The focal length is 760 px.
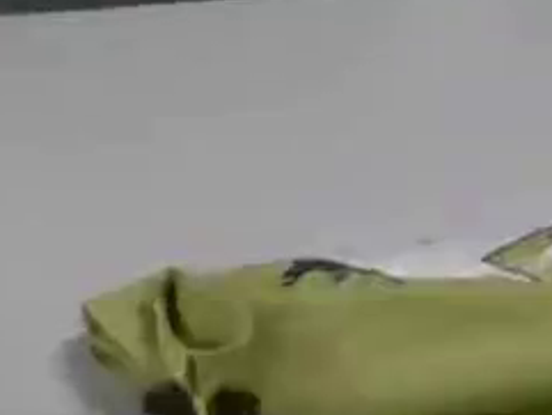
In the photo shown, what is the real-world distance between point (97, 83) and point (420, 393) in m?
0.322

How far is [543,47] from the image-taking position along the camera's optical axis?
510mm

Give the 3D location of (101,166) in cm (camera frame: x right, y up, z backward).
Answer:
(-8.9, 2.1, -37.8)

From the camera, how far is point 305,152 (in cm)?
38.9

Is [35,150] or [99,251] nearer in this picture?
[99,251]

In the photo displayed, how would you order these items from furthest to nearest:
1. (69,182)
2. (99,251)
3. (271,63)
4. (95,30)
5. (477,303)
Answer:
(95,30), (271,63), (69,182), (99,251), (477,303)

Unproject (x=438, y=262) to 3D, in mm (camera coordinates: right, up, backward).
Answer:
(61, -21, -305)

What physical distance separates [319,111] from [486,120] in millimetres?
87

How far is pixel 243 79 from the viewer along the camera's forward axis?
0.474 meters

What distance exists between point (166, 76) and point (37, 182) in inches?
5.69

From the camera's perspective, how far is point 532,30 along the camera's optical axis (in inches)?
21.11

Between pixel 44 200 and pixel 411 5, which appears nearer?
pixel 44 200

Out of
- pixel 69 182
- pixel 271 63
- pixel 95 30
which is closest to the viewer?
pixel 69 182

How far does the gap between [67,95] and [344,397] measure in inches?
12.12

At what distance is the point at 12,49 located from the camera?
53.4 cm

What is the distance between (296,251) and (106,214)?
90mm

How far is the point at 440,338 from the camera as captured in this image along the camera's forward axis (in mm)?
240

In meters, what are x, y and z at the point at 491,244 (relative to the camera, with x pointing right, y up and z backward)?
(0.083, -0.015, -0.316)

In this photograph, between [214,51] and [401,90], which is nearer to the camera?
[401,90]

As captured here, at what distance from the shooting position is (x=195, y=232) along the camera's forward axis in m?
0.324

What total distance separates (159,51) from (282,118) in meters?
0.143

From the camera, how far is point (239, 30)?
549mm

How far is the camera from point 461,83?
0.462 m
